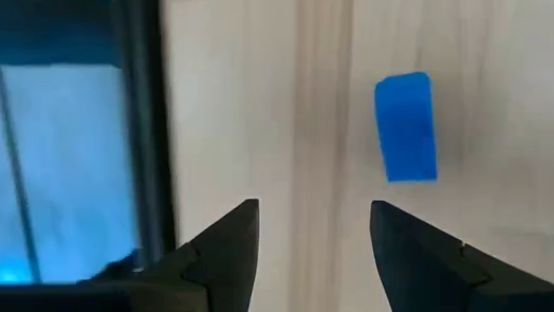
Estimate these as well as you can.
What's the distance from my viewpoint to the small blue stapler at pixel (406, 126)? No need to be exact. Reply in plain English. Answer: The distance between the lens and the small blue stapler at pixel (406, 126) is 0.12 metres.
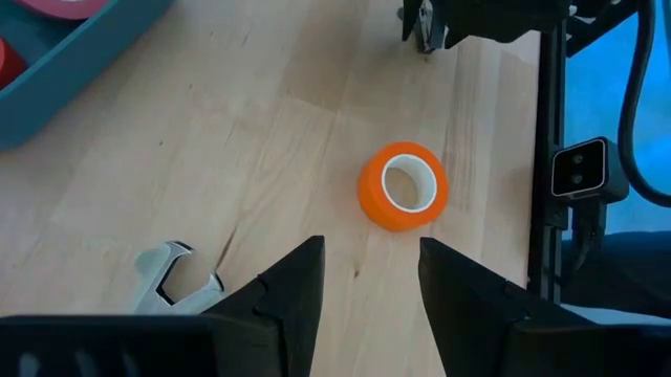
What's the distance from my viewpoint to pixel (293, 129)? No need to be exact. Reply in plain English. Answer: The distance between the lens and pixel (293, 129) is 0.25 metres.
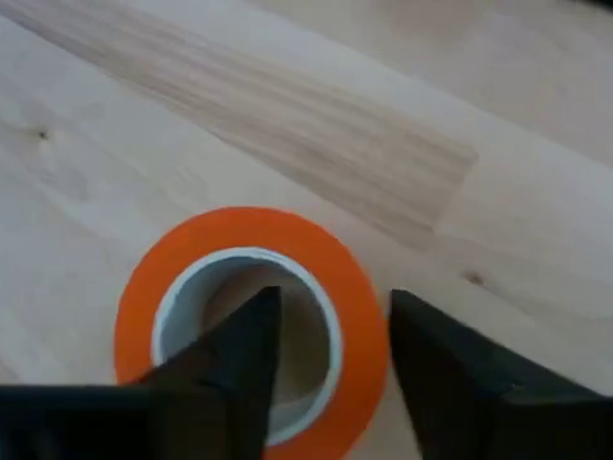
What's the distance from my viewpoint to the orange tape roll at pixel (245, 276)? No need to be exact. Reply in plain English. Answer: The distance between the lens and the orange tape roll at pixel (245, 276) is 0.11 metres.
